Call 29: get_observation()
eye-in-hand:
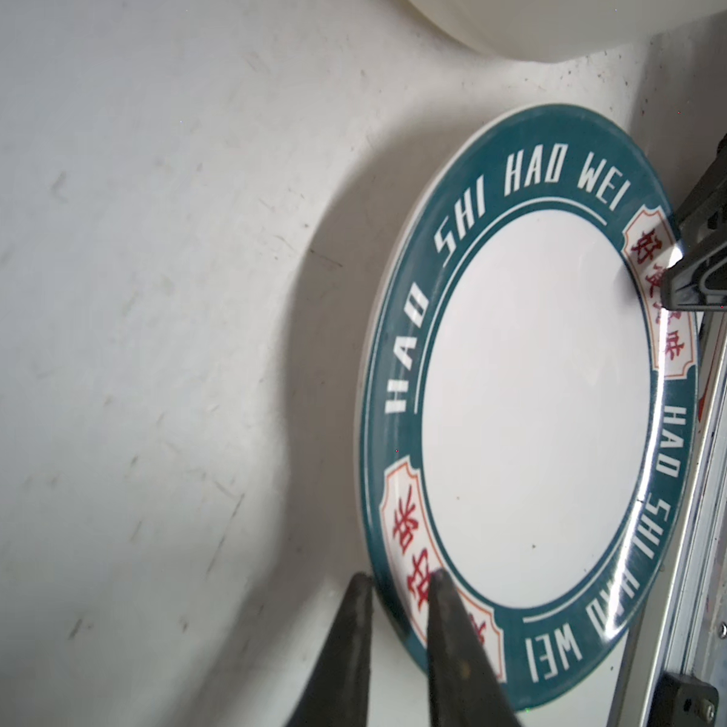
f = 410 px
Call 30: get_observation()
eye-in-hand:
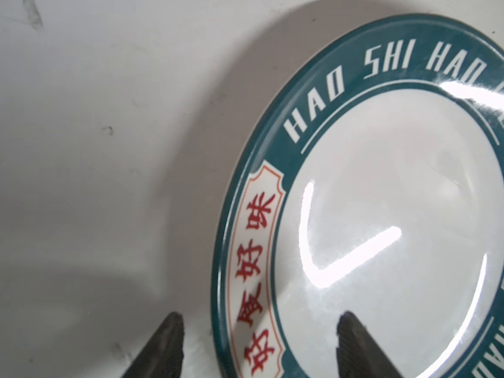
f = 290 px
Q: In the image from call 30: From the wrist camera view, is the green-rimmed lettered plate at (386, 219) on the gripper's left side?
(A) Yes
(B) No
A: (B) No
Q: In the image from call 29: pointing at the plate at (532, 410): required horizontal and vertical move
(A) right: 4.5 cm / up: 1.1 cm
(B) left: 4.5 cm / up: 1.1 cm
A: (A) right: 4.5 cm / up: 1.1 cm
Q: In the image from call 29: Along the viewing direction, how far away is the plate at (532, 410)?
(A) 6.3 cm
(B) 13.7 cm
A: (B) 13.7 cm
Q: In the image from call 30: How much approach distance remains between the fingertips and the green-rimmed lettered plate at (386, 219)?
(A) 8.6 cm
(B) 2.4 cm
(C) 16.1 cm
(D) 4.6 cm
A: (D) 4.6 cm
